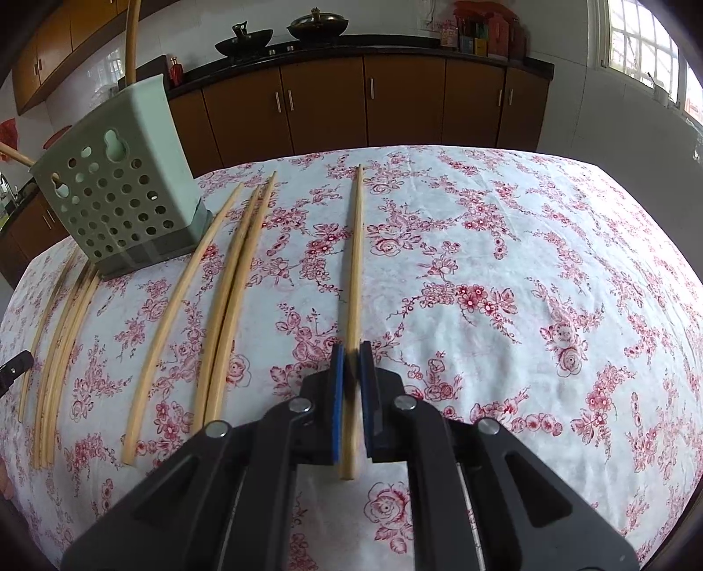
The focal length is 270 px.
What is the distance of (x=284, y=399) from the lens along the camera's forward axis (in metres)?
0.117

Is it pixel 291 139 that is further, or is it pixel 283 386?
pixel 291 139

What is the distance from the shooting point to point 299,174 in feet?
0.843

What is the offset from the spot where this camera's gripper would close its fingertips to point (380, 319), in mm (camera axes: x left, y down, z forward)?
(-15, -19, 13)

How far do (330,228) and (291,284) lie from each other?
5.7 centimetres

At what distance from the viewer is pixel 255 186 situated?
25.0 centimetres

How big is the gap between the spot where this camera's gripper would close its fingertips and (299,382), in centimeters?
2.8

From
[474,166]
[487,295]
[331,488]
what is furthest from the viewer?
[474,166]

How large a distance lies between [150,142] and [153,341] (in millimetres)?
128

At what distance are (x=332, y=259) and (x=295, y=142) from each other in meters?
1.233

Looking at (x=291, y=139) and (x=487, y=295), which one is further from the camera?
(x=291, y=139)

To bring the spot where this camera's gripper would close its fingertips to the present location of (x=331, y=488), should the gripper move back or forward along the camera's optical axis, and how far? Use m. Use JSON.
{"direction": "back", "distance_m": 0.040}

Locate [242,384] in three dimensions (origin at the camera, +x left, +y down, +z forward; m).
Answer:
(0.054, 0.049, 0.122)

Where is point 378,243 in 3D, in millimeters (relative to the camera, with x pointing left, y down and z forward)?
(-19, -30, 182)

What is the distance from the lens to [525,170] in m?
0.264

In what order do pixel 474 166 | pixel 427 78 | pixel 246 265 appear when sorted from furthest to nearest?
pixel 427 78 > pixel 474 166 > pixel 246 265

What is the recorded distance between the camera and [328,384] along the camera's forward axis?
9.3 cm

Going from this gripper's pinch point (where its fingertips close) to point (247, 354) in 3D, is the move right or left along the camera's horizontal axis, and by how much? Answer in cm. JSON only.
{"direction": "left", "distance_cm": 5.6}

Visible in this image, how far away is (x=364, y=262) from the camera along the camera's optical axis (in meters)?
0.170

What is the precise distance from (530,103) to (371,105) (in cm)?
98.1

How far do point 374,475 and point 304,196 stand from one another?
0.702ft

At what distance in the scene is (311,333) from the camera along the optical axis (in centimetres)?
14.0

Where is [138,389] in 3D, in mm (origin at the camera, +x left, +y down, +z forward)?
(125, 61, 115)

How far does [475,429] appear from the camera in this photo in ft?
0.214

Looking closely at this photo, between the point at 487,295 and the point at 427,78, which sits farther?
the point at 427,78

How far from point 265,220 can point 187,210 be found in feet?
0.215

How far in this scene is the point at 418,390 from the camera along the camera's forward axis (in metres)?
0.117
